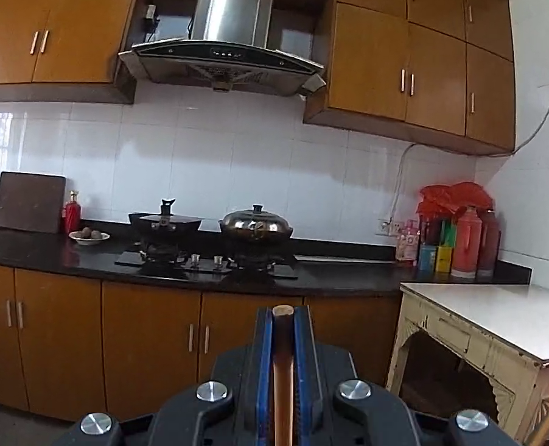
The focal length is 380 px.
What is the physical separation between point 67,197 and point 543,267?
244.7 centimetres

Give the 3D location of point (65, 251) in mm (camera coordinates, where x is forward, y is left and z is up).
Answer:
(1422, 890, -122)

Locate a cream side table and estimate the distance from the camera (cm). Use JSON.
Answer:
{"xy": [517, 321], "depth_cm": 93.6}

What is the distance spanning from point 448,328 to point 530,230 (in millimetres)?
997

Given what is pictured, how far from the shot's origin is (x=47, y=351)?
1248 millimetres

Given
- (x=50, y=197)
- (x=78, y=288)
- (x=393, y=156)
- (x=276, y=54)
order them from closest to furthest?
(x=78, y=288) < (x=276, y=54) < (x=50, y=197) < (x=393, y=156)

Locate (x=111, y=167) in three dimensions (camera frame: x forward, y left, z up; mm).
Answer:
(1782, 832, 280)

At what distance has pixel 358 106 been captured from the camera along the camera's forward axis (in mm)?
1577

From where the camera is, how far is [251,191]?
1913 millimetres

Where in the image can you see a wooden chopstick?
(284, 437)

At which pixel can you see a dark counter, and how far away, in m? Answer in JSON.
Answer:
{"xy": [42, 248], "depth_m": 1.415}

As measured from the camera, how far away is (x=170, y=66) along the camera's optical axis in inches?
59.23

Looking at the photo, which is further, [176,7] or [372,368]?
[176,7]

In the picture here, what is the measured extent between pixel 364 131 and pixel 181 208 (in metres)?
1.040

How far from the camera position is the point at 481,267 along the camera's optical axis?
177.6 cm

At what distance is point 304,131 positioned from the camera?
1937 millimetres

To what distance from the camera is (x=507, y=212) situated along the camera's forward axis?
181.3 centimetres

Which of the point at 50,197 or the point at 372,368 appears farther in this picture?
the point at 50,197

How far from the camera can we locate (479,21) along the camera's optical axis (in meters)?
1.656

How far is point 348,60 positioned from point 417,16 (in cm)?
50.0
